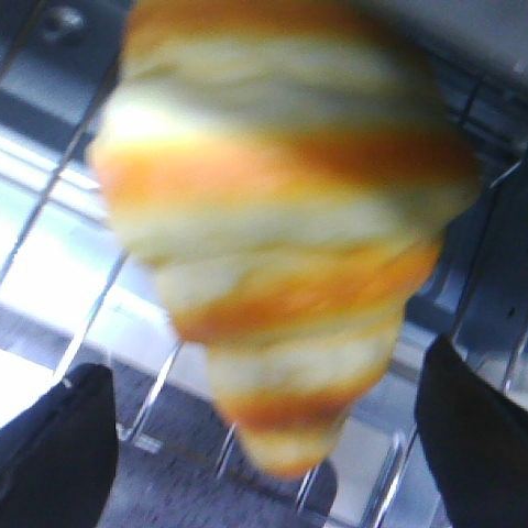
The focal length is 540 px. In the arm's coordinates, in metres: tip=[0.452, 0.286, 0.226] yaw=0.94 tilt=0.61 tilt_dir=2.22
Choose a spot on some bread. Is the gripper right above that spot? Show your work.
Bread: pixel (284, 243)
Spot straight below the gripper: (266, 399)
Error right in the image ≈ -0.002 m
Error up in the image ≈ 0.028 m
Image right, in the arm's axes = (cos(yaw), sin(yaw)) = (cos(0.94), sin(0.94)) = (0.590, 0.808)
Image up, in the arm's axes = (-sin(yaw), cos(yaw)) = (-0.808, 0.590)
Move = error right * image right + error up * image up = -0.002 * (0.590, 0.808) + 0.028 * (-0.808, 0.590) = (-0.024, 0.015) m
Goal = tip + move = (0.452, 0.286) + (-0.024, 0.015) = (0.428, 0.301) m
Distance to move = sqrt((-0.024)^2 + 0.015^2) = 0.028 m
Lined up (within 0.02 m)? 0.028 >= 0.02, so no
